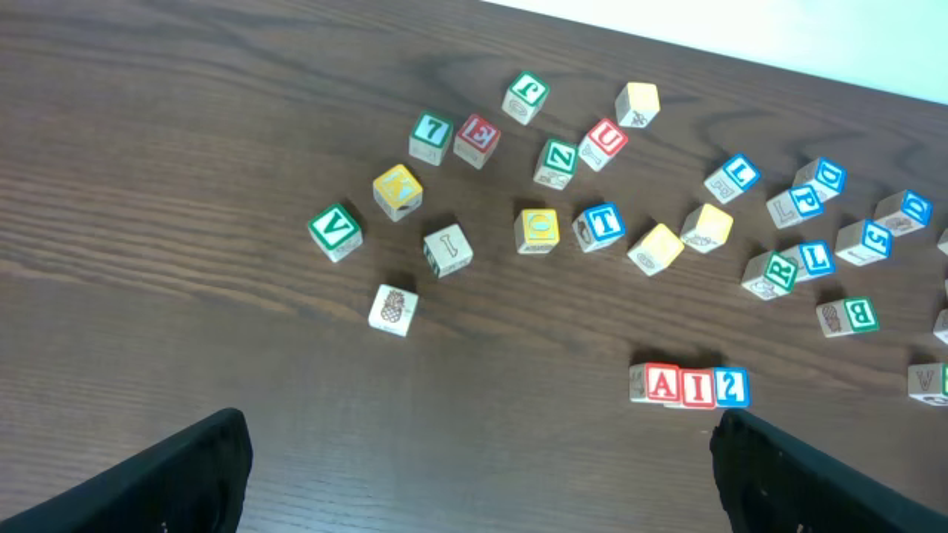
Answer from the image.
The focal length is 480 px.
Question: Hey, how wide's the block located at 334,228?
Answer: 1.3 in

Question: Using depth, how far is the cube located at 603,141 from the block located at 334,228?
Answer: 9.8 in

Question: Which is nearer in depth, the block located at 334,228 or the cube located at 603,141?
Answer: the block

